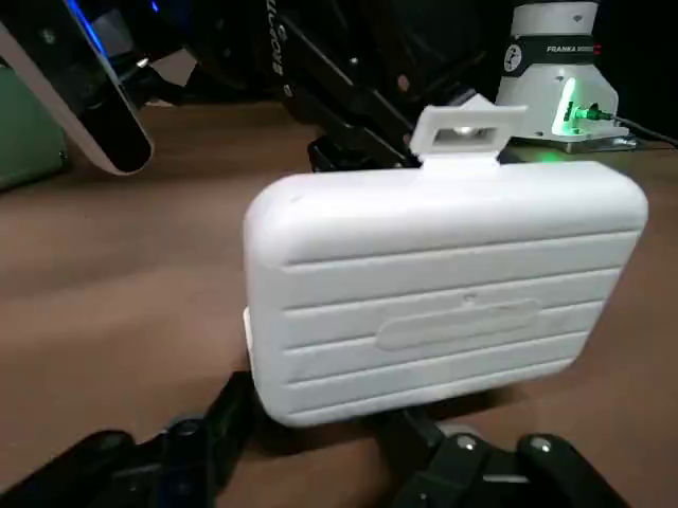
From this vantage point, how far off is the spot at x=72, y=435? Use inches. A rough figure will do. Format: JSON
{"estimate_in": 6}
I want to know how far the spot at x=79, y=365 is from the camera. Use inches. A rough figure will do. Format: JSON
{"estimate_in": 7}
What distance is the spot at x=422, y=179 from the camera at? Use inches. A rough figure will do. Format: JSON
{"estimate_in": 4}
